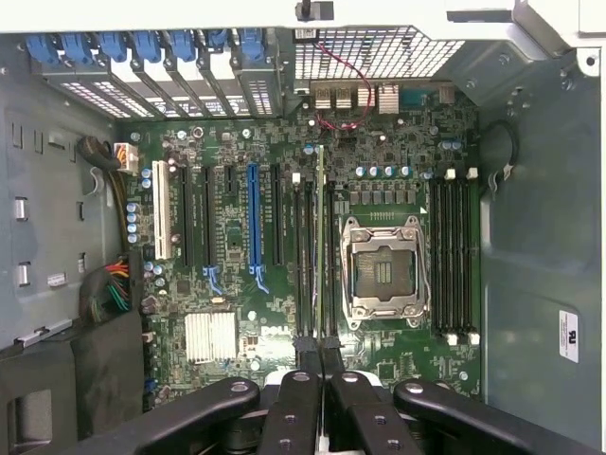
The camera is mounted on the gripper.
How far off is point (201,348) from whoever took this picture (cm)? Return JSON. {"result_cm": 33.2}
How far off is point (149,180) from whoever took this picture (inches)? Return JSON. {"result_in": 12.9}
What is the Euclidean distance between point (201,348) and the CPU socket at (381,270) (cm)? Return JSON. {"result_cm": 17.6}
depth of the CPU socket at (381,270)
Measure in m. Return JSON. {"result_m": 0.341}
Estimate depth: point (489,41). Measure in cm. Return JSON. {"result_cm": 21.2}
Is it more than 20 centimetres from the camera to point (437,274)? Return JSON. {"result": true}
